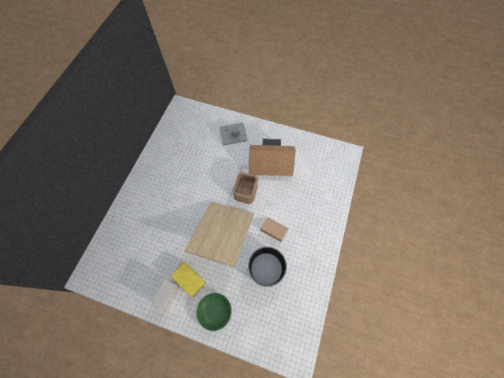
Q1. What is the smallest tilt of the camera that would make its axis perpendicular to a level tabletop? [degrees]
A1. 23

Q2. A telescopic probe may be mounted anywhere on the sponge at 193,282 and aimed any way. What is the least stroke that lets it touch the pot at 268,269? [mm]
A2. 135

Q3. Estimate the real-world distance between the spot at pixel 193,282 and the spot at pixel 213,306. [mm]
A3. 94

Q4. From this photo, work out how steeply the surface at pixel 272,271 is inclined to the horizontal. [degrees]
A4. 0

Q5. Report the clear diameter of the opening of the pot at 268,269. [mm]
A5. 107

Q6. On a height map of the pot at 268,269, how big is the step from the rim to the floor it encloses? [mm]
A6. 64

